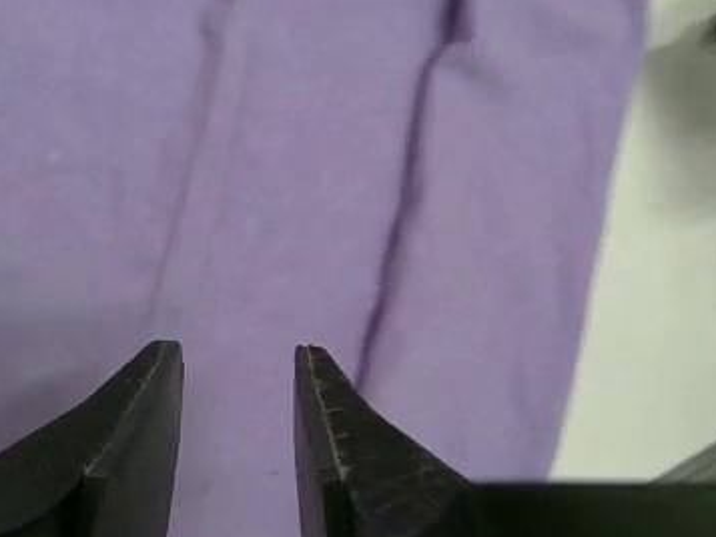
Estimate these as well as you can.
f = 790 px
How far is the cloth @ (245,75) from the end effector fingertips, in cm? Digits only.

9.5

